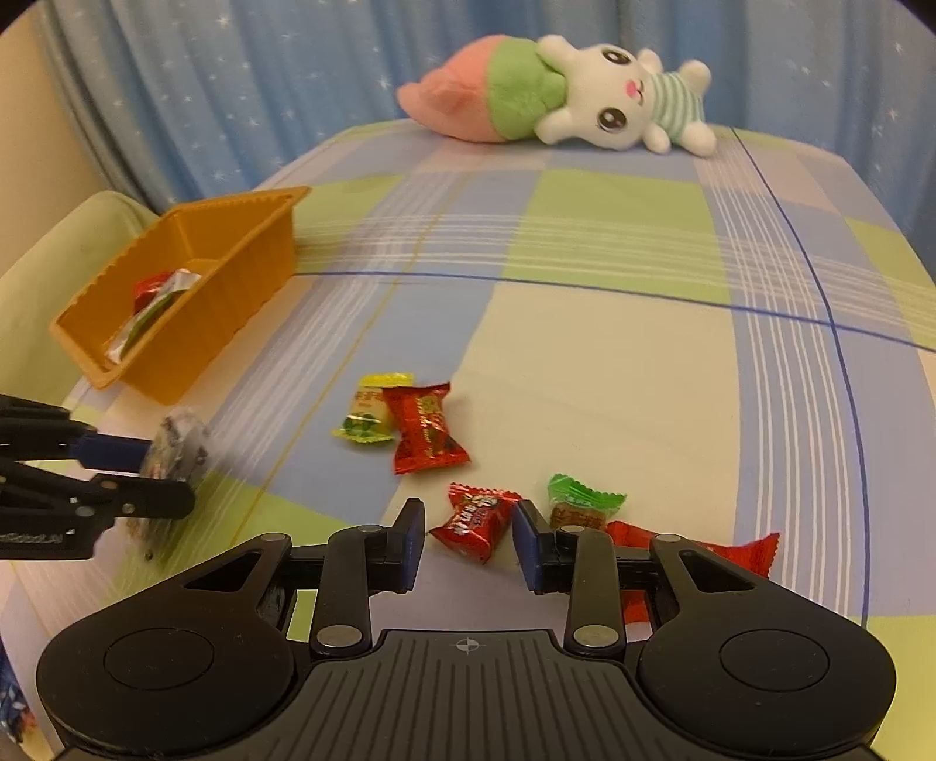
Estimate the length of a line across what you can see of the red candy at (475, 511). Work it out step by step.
Real size ≈ 2.6 cm
Edge pixels: (456, 551), (487, 489)
Apparent size = sqrt((487 - 456)^2 + (551 - 489)^2) = 69 px
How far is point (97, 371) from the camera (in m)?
0.207
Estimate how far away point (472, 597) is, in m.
0.159
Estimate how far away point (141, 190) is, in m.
0.955
